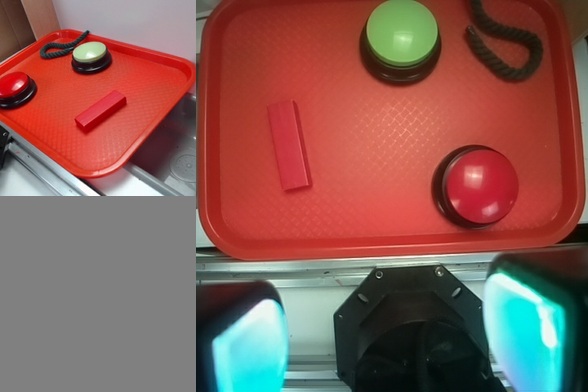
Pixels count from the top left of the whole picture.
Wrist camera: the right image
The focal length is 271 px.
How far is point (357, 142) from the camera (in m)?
0.289
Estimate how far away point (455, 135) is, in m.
0.291
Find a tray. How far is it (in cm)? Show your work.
Position in the image: (386, 242)
Opposite edges: (198, 130), (579, 130)
Size in pixels = 579 - 198 = 381 px
True size: about 41.0 cm
Distance from the camera = focal length * true size / size in pixels = 271 * 41.0 / 381 = 29.2 cm
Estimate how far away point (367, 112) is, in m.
0.290
